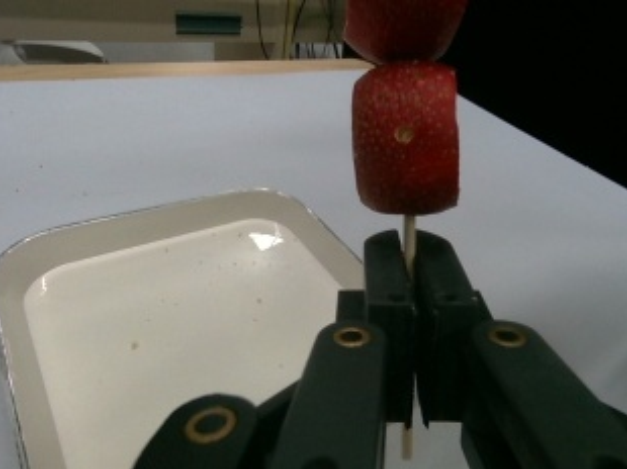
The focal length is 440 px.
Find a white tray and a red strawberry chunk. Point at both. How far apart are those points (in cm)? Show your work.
White tray: at (166, 304), depth ≈ 20.4 cm
Red strawberry chunk: at (403, 96), depth ≈ 7.8 cm
Difference across the image ≈ 11.2 cm
Depth difference = 20.4 - 7.8 = 12.6 cm
Distance = √(difference across the image² + depth difference²) = √(11.2² + 12.6²) = 16.9 cm
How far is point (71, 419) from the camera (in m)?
0.157
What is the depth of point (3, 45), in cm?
143.9
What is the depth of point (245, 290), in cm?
22.0
